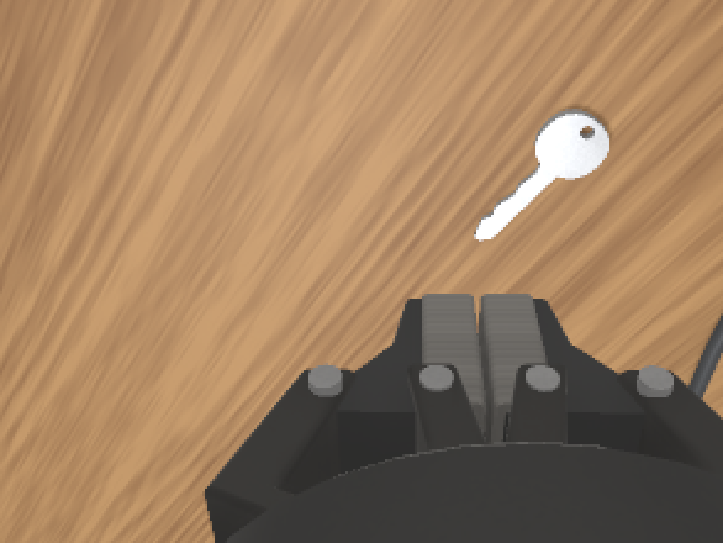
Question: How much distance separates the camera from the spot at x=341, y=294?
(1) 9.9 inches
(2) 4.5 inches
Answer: 1

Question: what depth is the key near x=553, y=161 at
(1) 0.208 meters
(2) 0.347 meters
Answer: 1

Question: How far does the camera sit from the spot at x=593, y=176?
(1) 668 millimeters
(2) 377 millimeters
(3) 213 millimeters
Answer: 3

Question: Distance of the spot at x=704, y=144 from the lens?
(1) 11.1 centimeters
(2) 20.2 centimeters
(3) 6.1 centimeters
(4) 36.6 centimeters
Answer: 2

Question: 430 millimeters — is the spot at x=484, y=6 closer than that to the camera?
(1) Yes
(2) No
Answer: 1

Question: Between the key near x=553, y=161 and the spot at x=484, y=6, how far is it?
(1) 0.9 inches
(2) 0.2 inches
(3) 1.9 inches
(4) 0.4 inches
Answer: 3

